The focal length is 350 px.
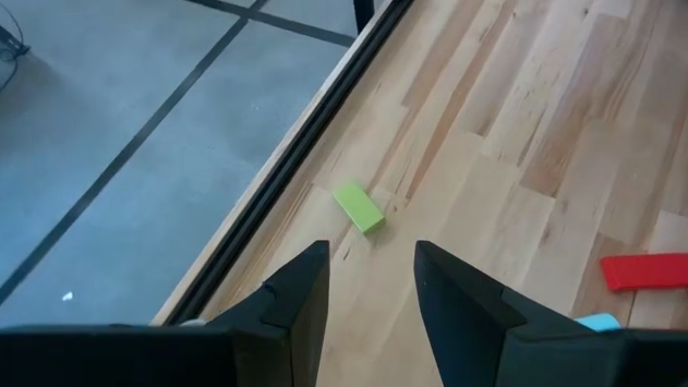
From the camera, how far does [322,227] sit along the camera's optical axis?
0.394m

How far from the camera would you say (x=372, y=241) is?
376 mm

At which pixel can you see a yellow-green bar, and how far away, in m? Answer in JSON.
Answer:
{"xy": [358, 207], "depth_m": 0.384}

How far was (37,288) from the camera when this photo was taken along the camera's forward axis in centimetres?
141.7

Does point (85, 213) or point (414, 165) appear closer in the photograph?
point (414, 165)

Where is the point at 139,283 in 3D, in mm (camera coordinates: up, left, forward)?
(-350, 793, 1358)

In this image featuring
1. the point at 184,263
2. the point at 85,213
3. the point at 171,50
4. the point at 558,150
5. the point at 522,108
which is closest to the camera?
the point at 558,150

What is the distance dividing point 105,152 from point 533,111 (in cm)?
189.1

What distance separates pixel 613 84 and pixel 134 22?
254.1 cm

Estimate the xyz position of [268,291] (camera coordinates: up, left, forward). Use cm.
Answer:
(-2.0, 1.5, 7.1)

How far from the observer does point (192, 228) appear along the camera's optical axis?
4.694 feet

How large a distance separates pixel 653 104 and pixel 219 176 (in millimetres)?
1439

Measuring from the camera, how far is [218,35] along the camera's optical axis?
1975mm

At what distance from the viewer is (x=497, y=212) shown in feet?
1.203

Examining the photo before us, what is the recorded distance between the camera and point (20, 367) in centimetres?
3.5

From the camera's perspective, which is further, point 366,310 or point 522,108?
point 522,108

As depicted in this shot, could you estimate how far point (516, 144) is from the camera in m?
0.398

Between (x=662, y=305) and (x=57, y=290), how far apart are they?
5.970 feet
